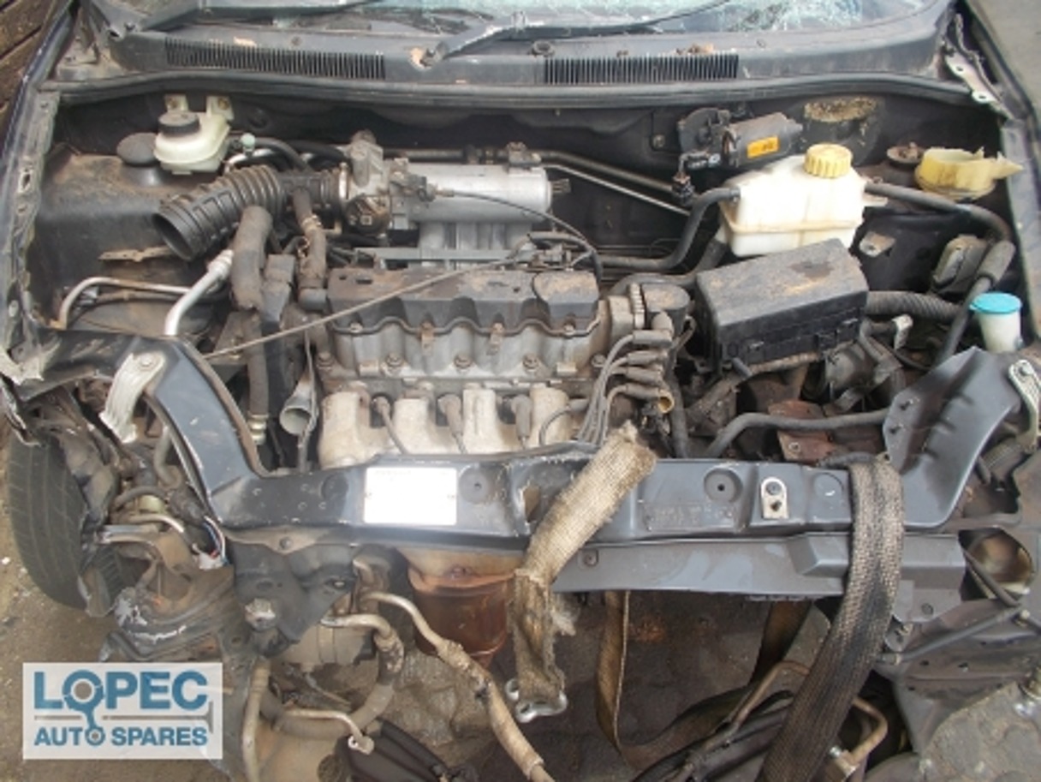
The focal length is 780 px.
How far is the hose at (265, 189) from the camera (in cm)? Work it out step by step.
Endpoints: (159, 232), (341, 172)
Real size ≈ 24.7 cm
Size in pixels = √((341 − 159)² + (232 − 172)²) = 192 px
Distance = focal length × real size ÷ size in pixels = 780 × 24.7 ÷ 192 = 100.3 cm
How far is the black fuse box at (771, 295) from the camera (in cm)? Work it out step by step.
Endpoints: (704, 325), (867, 285)
Real size ≈ 21.8 cm
Size in pixels = √((867 − 704)² + (325 − 285)²) = 168 px
Distance = focal length × real size ÷ size in pixels = 780 × 21.8 ÷ 168 = 101.2 cm
